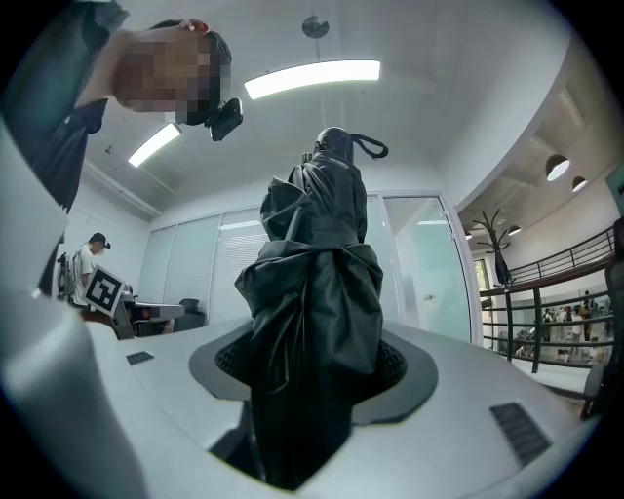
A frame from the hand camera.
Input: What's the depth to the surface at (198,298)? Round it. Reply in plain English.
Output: I'd say 1.6 m.
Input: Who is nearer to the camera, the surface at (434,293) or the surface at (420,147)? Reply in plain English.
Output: The nearer one is the surface at (434,293).
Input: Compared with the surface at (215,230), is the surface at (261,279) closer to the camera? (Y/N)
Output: Y.
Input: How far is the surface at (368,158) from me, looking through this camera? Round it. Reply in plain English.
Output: 1.9 m or so.
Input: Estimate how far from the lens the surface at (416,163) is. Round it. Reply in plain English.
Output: That's 1.8 m.
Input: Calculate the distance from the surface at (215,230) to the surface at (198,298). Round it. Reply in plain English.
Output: ~0.9 m
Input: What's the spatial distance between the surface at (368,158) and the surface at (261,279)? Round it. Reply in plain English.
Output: approx 2.4 m
